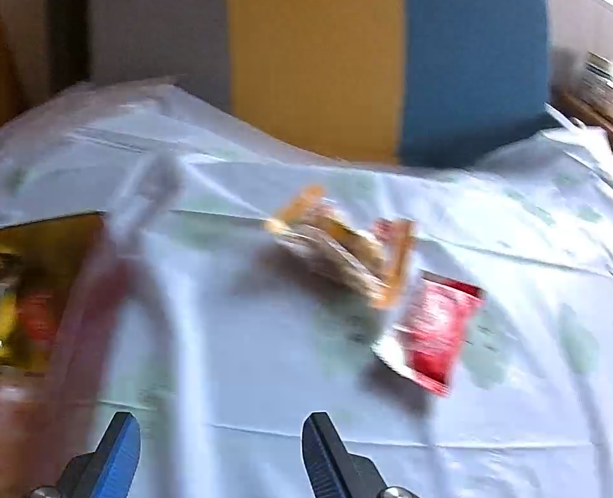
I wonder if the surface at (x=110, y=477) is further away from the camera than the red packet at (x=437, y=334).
no
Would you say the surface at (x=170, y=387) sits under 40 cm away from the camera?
yes
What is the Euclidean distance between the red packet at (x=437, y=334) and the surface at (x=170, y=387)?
My estimate is 155 mm.
